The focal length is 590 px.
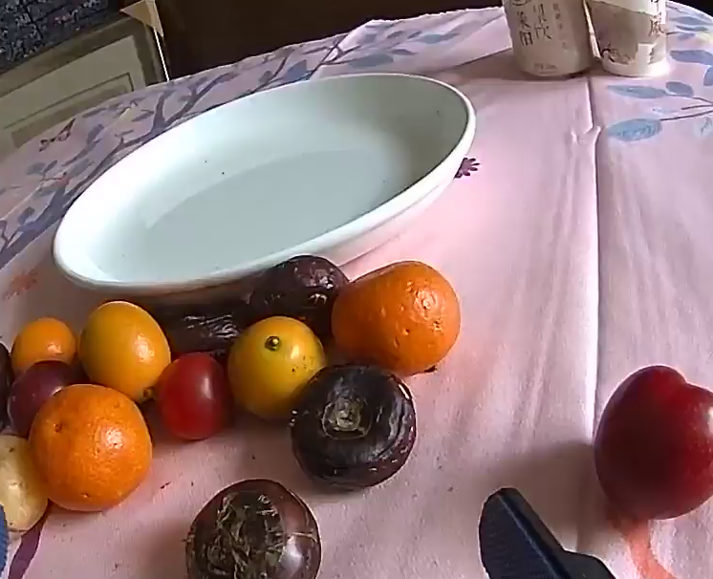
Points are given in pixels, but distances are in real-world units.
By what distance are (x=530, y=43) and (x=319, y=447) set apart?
0.358m

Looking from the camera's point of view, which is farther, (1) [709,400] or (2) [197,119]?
(2) [197,119]

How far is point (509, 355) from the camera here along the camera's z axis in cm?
20.9

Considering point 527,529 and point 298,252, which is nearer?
point 527,529

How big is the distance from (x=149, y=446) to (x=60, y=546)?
5.2 cm

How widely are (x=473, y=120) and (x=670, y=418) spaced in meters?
0.203

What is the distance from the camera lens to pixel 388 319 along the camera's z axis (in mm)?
194

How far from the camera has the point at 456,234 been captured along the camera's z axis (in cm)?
28.0

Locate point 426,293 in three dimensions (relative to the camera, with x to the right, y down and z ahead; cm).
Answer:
(2.4, 0.1, 19.8)

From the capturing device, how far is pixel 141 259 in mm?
326

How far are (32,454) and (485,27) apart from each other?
1.798 feet

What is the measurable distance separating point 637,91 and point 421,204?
21.9 centimetres

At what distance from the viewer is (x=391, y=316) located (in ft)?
0.636

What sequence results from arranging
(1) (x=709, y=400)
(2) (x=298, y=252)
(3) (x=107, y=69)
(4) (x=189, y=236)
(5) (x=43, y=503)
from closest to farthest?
(1) (x=709, y=400) → (5) (x=43, y=503) → (2) (x=298, y=252) → (4) (x=189, y=236) → (3) (x=107, y=69)

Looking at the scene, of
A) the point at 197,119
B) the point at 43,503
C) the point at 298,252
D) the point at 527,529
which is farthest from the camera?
the point at 197,119

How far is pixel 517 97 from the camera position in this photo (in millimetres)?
394

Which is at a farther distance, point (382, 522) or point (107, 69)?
point (107, 69)

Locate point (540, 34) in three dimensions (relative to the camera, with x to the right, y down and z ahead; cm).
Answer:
(14.3, -18.7, 39.5)

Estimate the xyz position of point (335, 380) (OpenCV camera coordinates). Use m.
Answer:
(-0.006, 0.029, 0.188)

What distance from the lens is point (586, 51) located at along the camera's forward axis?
1.318 feet

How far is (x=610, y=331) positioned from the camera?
8.01 inches

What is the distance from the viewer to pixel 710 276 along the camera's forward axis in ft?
0.677

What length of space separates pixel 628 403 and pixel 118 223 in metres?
0.325
